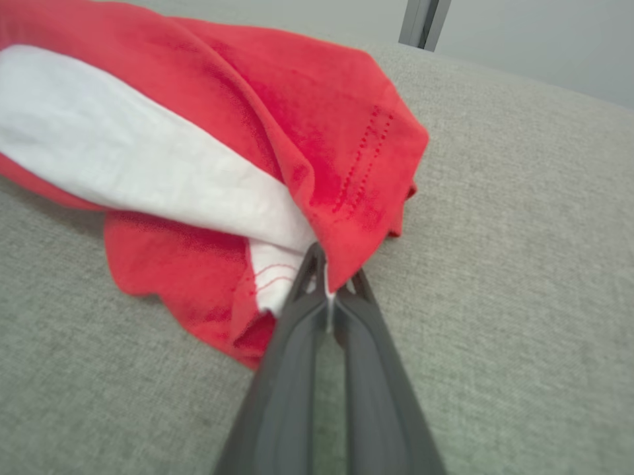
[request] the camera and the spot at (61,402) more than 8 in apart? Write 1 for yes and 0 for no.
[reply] 0
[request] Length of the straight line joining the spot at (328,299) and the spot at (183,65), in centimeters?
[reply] approx 8.9 cm
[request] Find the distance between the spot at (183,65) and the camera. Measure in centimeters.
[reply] 10.5 cm.
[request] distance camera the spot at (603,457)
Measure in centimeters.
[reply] 8.3 cm from the camera.
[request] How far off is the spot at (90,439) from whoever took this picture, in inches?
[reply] Roughly 3.2 in from the viewpoint.
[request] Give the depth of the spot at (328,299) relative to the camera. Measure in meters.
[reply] Approximately 0.078 m.
